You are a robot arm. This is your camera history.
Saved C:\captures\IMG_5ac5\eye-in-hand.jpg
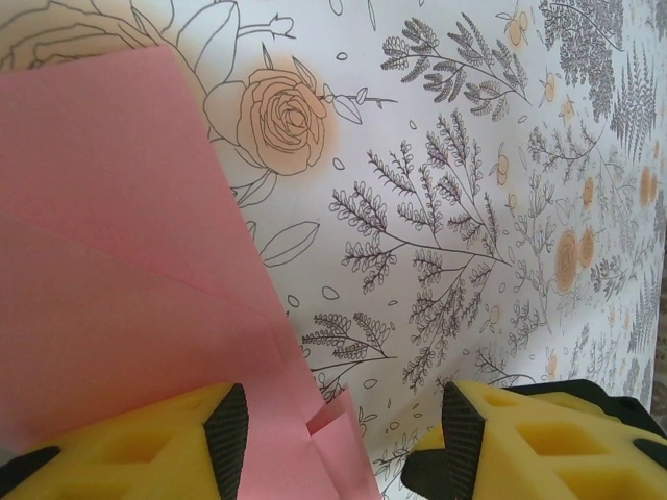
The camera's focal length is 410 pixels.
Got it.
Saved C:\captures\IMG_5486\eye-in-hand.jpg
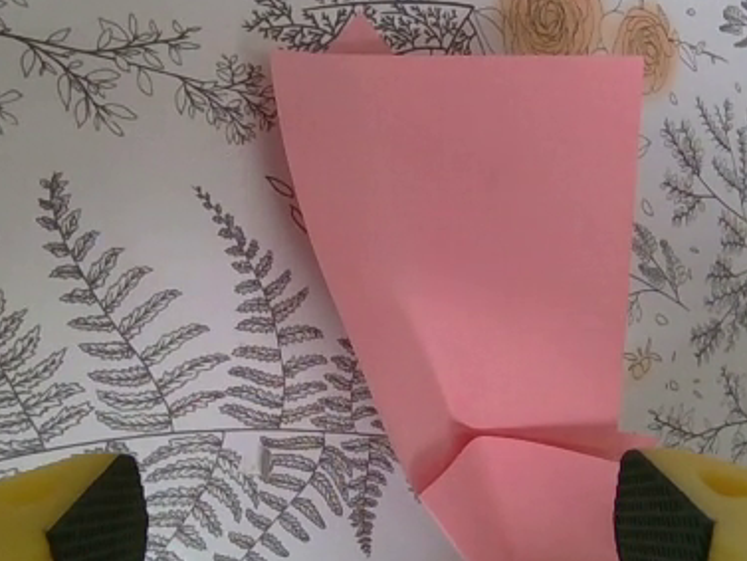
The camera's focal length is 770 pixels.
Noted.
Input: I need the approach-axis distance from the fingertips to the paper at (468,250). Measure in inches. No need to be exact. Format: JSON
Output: {"answer_in": 4}
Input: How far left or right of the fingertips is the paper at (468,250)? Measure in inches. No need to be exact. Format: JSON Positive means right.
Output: {"right_in": 1}
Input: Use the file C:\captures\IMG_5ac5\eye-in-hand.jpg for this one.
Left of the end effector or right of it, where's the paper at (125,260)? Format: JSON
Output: {"answer": "left"}
